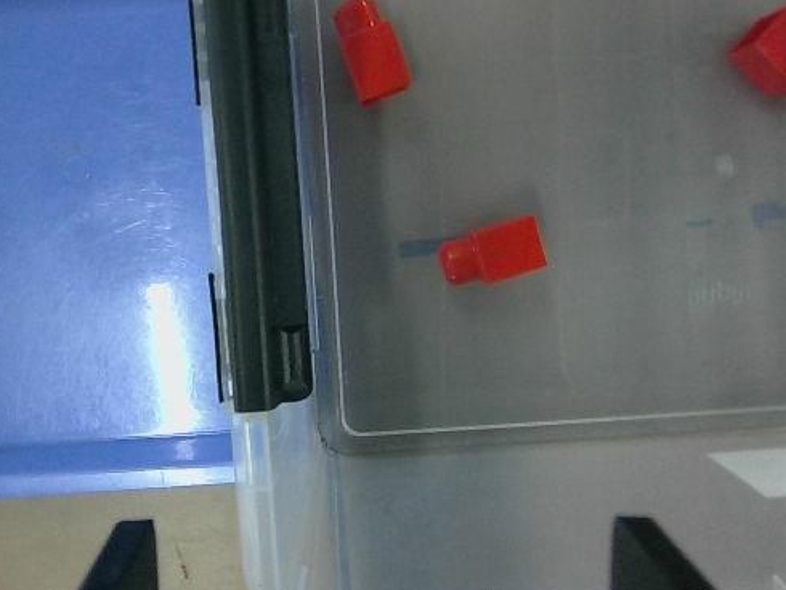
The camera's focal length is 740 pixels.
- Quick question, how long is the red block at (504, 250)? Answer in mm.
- Around 57 millimeters.
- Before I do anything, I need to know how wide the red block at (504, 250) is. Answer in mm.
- Around 31 millimeters.
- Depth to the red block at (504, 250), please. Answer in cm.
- Around 42.0 centimeters.
